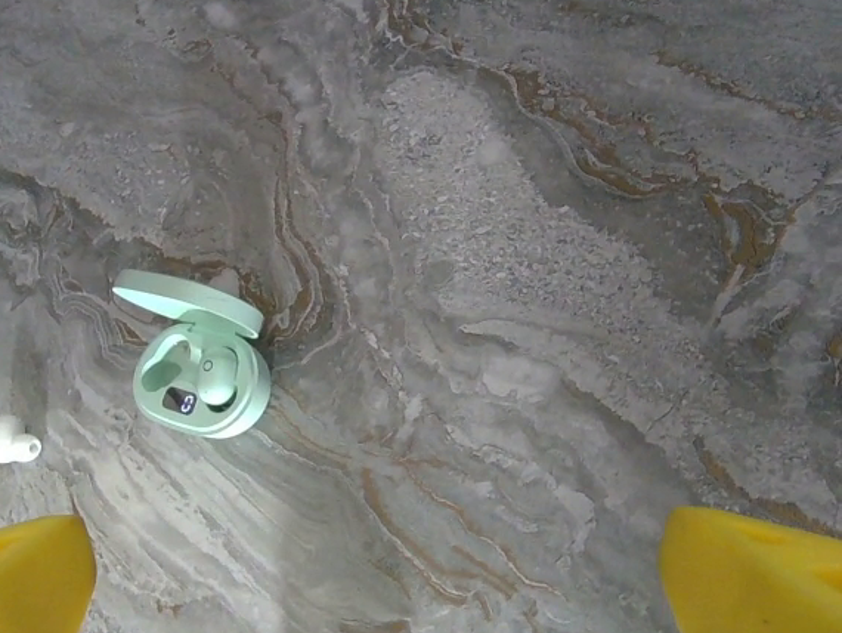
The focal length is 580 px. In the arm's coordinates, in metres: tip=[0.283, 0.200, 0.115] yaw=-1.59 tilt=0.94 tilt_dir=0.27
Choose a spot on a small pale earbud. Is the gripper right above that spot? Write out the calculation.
Small pale earbud: pixel (216, 380)
Going straight down, the gripper lands at: (495, 563)
Error right in the image ≈ -0.089 m
Error up in the image ≈ 0.063 m
Image right, in the arm's axes = (cos(yaw), sin(yaw)) = (cos(-1.59), sin(-1.59)) = (-0.019, -1.000)
Image up, in the arm's axes = (-sin(yaw), cos(yaw)) = (1.000, -0.019)
Move = error right × image right + error up × image up = -0.089 × (-0.019, -1.000) + 0.063 × (1.000, -0.019) = (0.065, 0.088) m
Goal = tip + move = (0.283, 0.200) + (0.065, 0.088) = (0.348, 0.288) m
Length of the move = √(0.065² + 0.088²) = 0.109 m
Lined up (within 0.02 m)? 0.109 ≥ 0.02, so no
